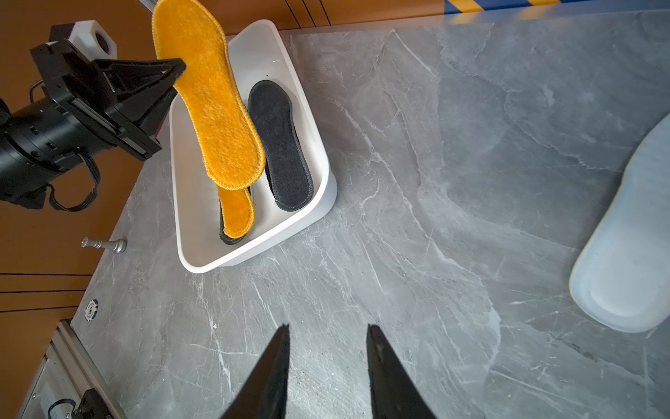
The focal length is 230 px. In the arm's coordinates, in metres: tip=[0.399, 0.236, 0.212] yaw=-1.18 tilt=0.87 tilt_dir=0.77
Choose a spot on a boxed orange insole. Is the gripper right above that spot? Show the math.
Boxed orange insole: at (238, 210)
Where the gripper would land: (399, 308)
Error right in the image ≈ -0.224 m
Error up in the image ≈ 0.124 m
Image right, in the arm's axes = (cos(yaw), sin(yaw)) = (cos(-1.18), sin(-1.18)) = (0.381, -0.925)
Image up, in the arm's axes = (-sin(yaw), cos(yaw)) = (0.925, 0.381)
Move = error right × image right + error up × image up = -0.224 × (0.381, -0.925) + 0.124 × (0.925, 0.381) = (0.029, 0.254) m
Target = tip + move = (0.399, 0.236) + (0.029, 0.254) = (0.428, 0.490) m
Length of the move = √(0.029² + 0.254²) = 0.256 m
Lined up (within 0.02 m)? 0.256 ≥ 0.02, so no
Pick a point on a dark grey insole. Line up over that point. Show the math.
Dark grey insole: at (281, 145)
Where the gripper would land: (399, 308)
Error right in the image ≈ -0.158 m
Error up in the image ≈ 0.219 m
Image right, in the arm's axes = (cos(yaw), sin(yaw)) = (cos(-1.18), sin(-1.18)) = (0.381, -0.925)
Image up, in the arm's axes = (-sin(yaw), cos(yaw)) = (0.925, 0.381)
Move = error right × image right + error up × image up = -0.158 × (0.381, -0.925) + 0.219 × (0.925, 0.381) = (0.142, 0.230) m
Target = tip + move = (0.399, 0.236) + (0.142, 0.230) = (0.541, 0.466) m
Length of the move = √(0.142² + 0.230²) = 0.270 m
Lined up already (within 0.02 m)? 0.270 ≥ 0.02, so no
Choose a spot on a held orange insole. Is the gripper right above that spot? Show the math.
Held orange insole: at (210, 98)
Where the gripper would land: (399, 308)
Error right in the image ≈ -0.159 m
Error up in the image ≈ 0.199 m
Image right, in the arm's axes = (cos(yaw), sin(yaw)) = (cos(-1.18), sin(-1.18)) = (0.381, -0.925)
Image up, in the arm's axes = (-sin(yaw), cos(yaw)) = (0.925, 0.381)
Move = error right × image right + error up × image up = -0.159 × (0.381, -0.925) + 0.199 × (0.925, 0.381) = (0.123, 0.223) m
Target = tip + move = (0.399, 0.236) + (0.123, 0.223) = (0.522, 0.459) m
Length of the move = √(0.123² + 0.223²) = 0.255 m
Lined up (within 0.02 m)? 0.255 ≥ 0.02, so no
